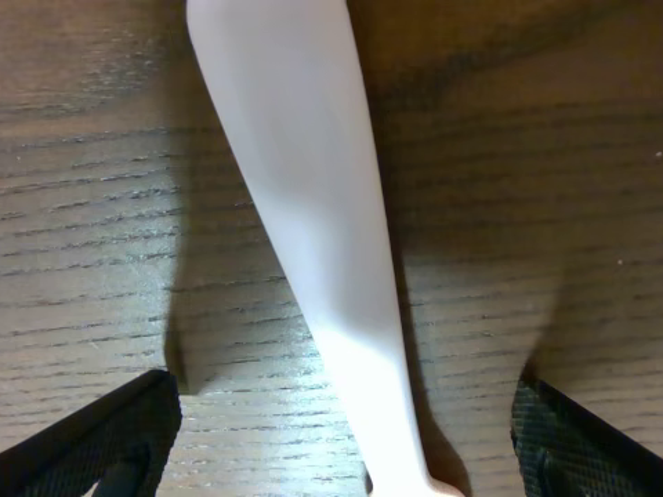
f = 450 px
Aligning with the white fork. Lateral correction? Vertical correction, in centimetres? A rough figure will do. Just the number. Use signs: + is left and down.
1, -7
